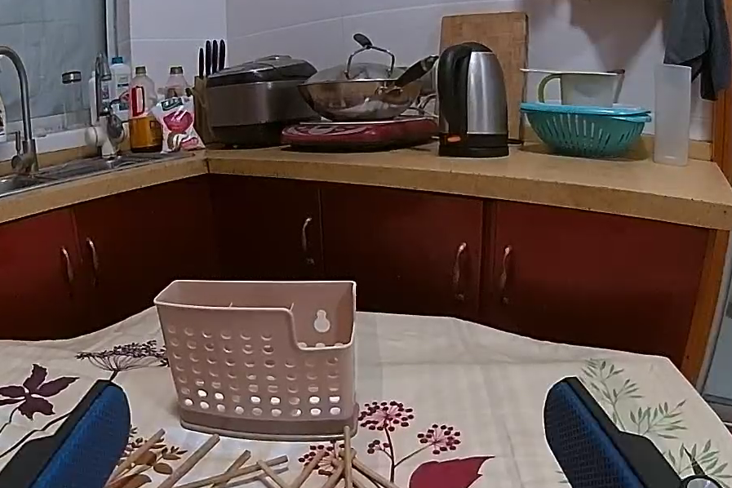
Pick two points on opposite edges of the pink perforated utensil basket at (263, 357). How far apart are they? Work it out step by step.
Real size ≈ 15.9 cm
Edges: (255, 439), (256, 281)
Apparent size = √((256 - 255)² + (439 - 281)²) = 158 px
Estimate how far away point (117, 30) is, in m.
1.573
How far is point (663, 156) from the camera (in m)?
0.882
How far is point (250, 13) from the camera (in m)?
1.762
